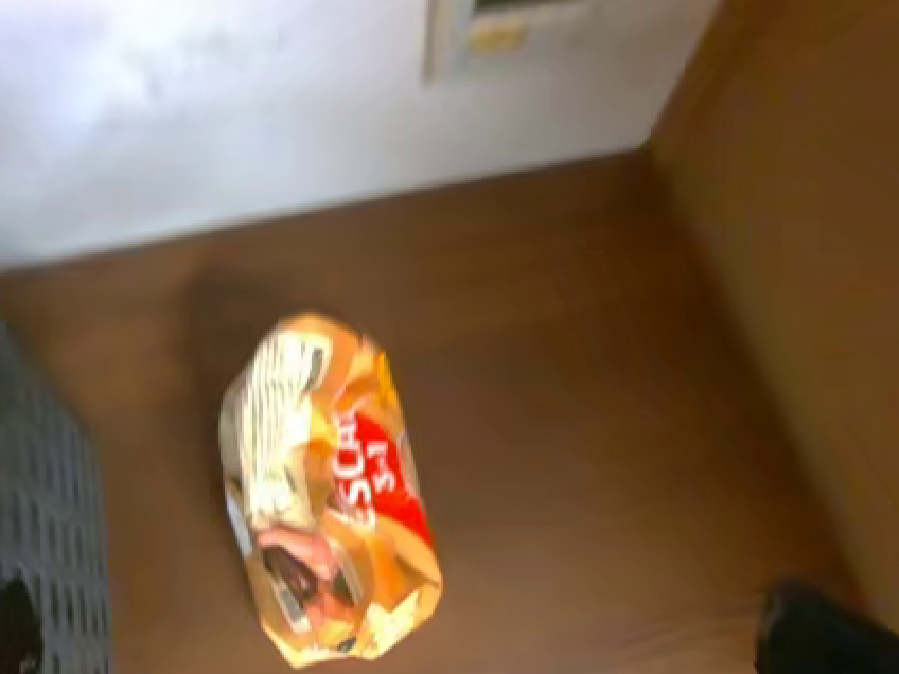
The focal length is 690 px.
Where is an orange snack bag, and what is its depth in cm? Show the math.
Pixel: (321, 482)
Edge pixels: (280, 323), (363, 658)
Apparent size = sqrt((363 - 280)^2 + (658 - 323)^2) = 345 px
Actual size: about 19.0 cm
Depth = focal length * actual size / apparent size = 690 * 19.0 / 345 = 38.0 cm
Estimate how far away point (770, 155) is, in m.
0.505
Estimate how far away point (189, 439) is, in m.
0.530
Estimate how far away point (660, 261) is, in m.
0.615
